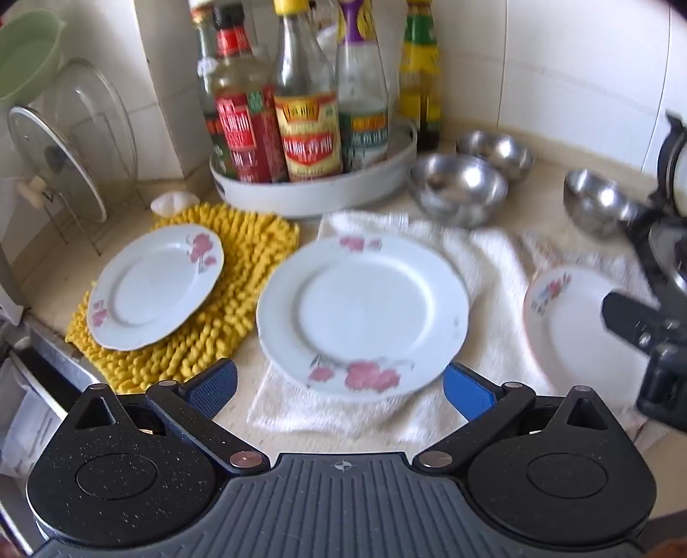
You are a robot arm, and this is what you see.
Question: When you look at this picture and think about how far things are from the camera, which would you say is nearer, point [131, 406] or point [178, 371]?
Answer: Point [131, 406]

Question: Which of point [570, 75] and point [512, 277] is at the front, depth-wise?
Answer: Point [512, 277]

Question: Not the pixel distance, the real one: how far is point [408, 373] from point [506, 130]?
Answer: Approx. 19.2 in

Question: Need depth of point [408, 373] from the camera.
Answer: Approx. 8.6 in

